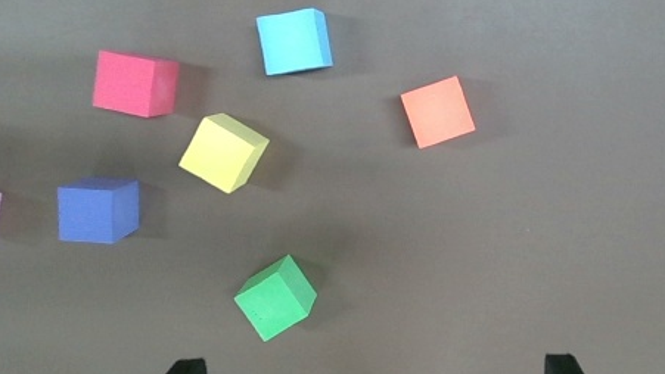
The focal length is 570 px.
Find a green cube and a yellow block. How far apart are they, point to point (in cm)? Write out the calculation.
Green cube: pixel (274, 299), depth ≈ 62.9 cm
Yellow block: pixel (223, 155), depth ≈ 60.5 cm
Offset across the image ≈ 16.7 cm
Depth offset = 62.9 − 60.5 = 2.4 cm
Straight-line distance = √(offset across the image² + depth offset²) = √(16.7² + 2.4²) = 16.9 cm
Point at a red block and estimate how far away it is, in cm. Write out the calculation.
Position in the image: (134, 83)
Opposite edges: (131, 114), (139, 55)
Apparent size = √((139 − 131)² + (114 − 55)²) = 60 px
Real size ≈ 6.2 cm
Depth = focal length × real size / apparent size = 570 × 6.2 / 60 = 58.9 cm
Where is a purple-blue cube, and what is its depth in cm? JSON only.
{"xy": [98, 208], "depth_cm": 61.2}
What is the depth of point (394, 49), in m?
0.642
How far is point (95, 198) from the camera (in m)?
0.610
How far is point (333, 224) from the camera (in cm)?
67.7
